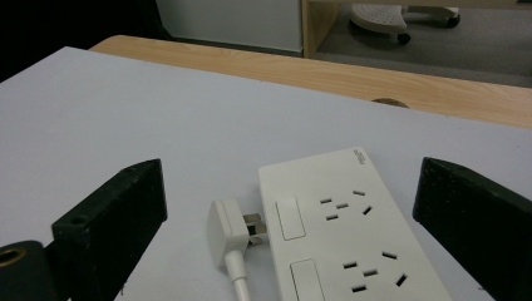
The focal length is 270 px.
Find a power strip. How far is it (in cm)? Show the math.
Location: (349, 256)
Opposite edges: (272, 249), (405, 223)
Span in pixels = √((405 - 272)² + (249 - 223)²) = 136 px
Physical span ≈ 8.3 cm
Distance = focal length · physical span / span in pixels = 270 · 8.3 / 136 = 16.5 cm
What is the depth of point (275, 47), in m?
1.496
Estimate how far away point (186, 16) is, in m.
1.582
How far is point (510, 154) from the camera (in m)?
0.220
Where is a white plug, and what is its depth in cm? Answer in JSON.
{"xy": [234, 227], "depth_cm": 17.0}
